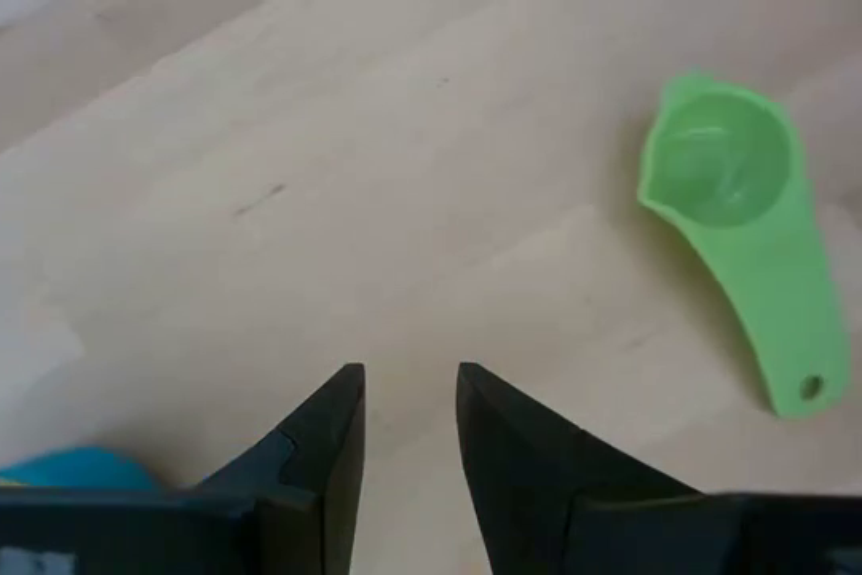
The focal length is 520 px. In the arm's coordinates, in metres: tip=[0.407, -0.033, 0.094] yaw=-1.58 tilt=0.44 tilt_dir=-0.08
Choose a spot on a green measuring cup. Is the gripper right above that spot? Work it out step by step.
Green measuring cup: pixel (723, 181)
Spot straight below the gripper: (379, 363)
Gap right in the image ≈ 0.131 m
Gap up in the image ≈ 0.069 m
Image right, in the arm's axes = (cos(yaw), sin(yaw)) = (cos(-1.58), sin(-1.58)) = (-0.009, -1.000)
Image up, in the arm's axes = (-sin(yaw), cos(yaw)) = (1.000, -0.009)
Move = gap right × image right + gap up × image up = 0.131 × (-0.009, -1.000) + 0.069 × (1.000, -0.009) = (0.068, -0.132) m
Target = tip + move = (0.407, -0.033) + (0.068, -0.132) = (0.475, -0.165) m
Distance to move = √(0.068² + (-0.132)²) = 0.148 m
Lined up (within 0.02 m)? 0.148 ≥ 0.02, so no
